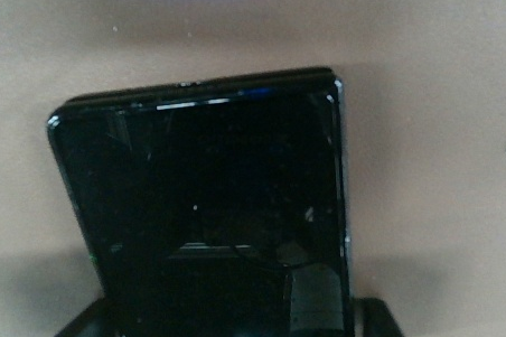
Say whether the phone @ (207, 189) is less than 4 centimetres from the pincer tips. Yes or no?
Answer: No
